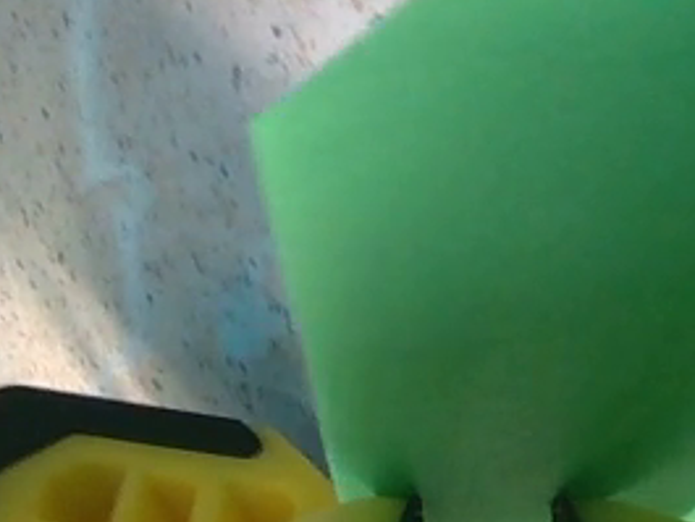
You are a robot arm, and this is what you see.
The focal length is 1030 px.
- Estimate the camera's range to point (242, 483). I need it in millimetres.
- Measured from the camera, point (242, 483) is 145 millimetres away.
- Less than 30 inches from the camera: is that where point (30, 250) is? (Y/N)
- Y
